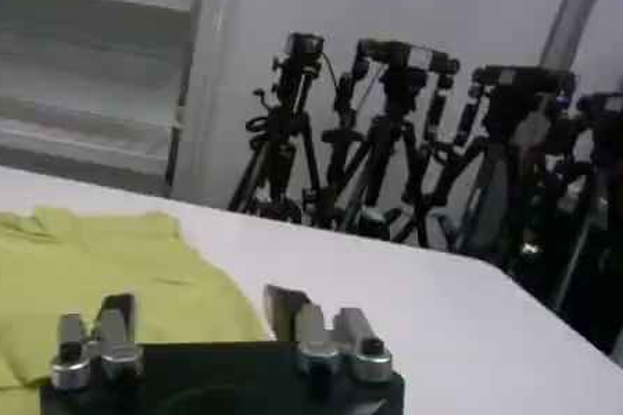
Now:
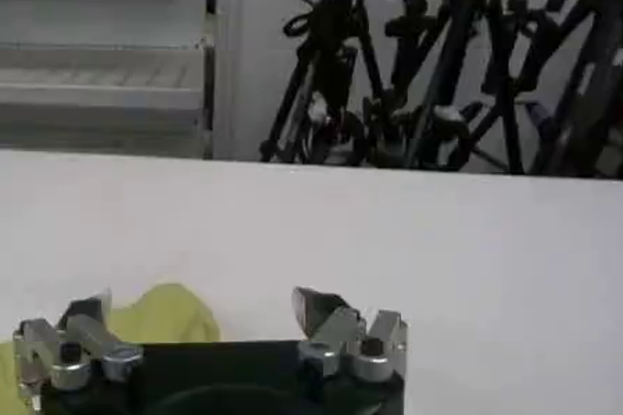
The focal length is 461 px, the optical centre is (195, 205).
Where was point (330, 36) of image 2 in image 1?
[279, 134]
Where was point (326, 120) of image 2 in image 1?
[268, 200]
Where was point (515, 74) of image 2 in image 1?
[428, 191]
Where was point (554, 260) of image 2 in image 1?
[373, 285]
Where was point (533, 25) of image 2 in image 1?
[444, 154]
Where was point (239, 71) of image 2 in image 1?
[206, 155]
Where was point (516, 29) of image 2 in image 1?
[429, 155]
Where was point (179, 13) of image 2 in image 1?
[162, 99]
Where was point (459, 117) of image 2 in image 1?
[382, 218]
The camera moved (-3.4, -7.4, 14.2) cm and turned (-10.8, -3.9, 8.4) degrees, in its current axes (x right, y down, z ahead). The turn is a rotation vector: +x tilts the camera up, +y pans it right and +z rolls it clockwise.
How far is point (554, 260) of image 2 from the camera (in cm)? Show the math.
Match in image 1: (373, 285)
Lens distortion: small
With the camera's turn undone = (373, 285) rotated by (10.8, 3.9, -8.4) degrees = (412, 169)
Disparity in x = 412 - 554 = -142 px
Pixels from centre = 412 - 195 = 217 px
Depth = (focal length * move right - pixels from centre * move ahead) / disparity = (461 * (-3.4) - 217 * 14.2) / (-142) = (-1567.4 - 3081.4) / (-142) = -4648.8 / (-142) = 32.7 cm
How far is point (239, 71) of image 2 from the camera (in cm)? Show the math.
Match in image 1: (206, 155)
Lens distortion: small
With the camera's turn undone = (206, 155) rotated by (10.8, 3.9, -8.4) degrees = (224, 61)
Disparity in x = 224 - 239 = -15 px
Pixels from centre = 224 - 195 = 29 px
Depth = (focal length * move right - pixels from centre * move ahead) / disparity = (461 * (-3.4) - 29 * 14.2) / (-15) = (-1567.4 - 411.8) / (-15) = -1979.2 / (-15) = 131.9 cm
